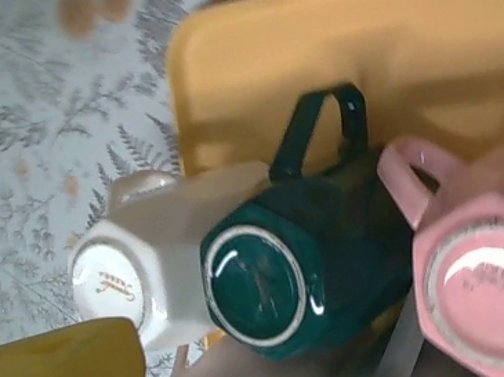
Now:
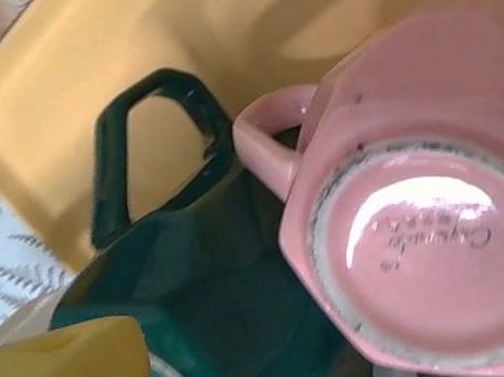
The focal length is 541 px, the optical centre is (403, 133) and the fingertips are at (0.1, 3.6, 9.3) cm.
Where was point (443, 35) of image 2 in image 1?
out of view
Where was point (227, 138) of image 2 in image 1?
[360, 149]
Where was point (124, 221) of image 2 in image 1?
[297, 171]
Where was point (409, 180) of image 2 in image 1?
out of view
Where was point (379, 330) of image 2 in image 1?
[441, 317]
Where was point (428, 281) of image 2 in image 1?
[484, 305]
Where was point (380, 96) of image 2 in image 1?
out of view
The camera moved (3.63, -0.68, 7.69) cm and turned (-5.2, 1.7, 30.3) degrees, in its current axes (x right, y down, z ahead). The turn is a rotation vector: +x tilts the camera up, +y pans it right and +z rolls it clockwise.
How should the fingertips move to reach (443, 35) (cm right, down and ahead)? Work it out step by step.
In image 1: out of view, so can't triangulate
Depth ≈ 10.3 cm
Right of the camera = (x − centre x) × depth ÷ focal length = (443 − 403) × 10.3 ÷ 541 = 0.8 cm
Down from the camera = (y − centre y) × depth ÷ focal length = (35 − 133) × 10.3 ÷ 541 = -1.9 cm
Offset = (right, down, depth) − fingertips = (0.8, -1.9, 10.3) − (0.1, 3.6, 9.3) = (0.7, -5.5, 1.0) cm
Between the fingers? no
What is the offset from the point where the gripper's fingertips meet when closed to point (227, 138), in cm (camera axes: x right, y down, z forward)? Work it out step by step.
In image 1: (360, 149)
Lens distortion: small
With the camera's turn undone = (360, 149) rotated by (5.2, -1.7, -30.3) degrees = (346, 126)
Parallax in x = 346 − 227 = 119 px
Pixels from centre = 346 − 403 = -57 px
Depth = (focal length × move right − pixels from centre × move ahead) ÷ parallax = (541 × 3.63 − (-57) × 7.69) ÷ 119 = (1963.83 − (-438.33)) ÷ 119 = 2402.16 ÷ 119 = 20.2 cm
Right of the camera = (x − centre x) × depth ÷ focal length = (227 − 403) × 20.2 ÷ 541 = -6.6 cm
Down from the camera = (y − centre y) × depth ÷ focal length = (138 − 133) × 20.2 ÷ 541 = 0.2 cm
Offset = (right, down, depth) − fingertips = (-6.6, 0.2, 20.2) − (0.1, 3.6, 9.3) = (-6.7, -3.4, 10.9) cm
Between the fingers? no
